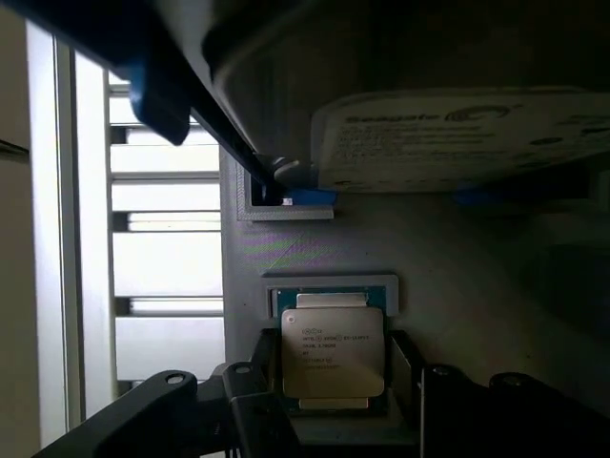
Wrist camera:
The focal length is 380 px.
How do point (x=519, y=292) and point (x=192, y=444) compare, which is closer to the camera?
point (x=192, y=444)

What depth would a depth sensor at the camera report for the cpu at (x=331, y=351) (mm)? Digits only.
145

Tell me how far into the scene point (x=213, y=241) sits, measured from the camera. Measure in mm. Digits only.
168

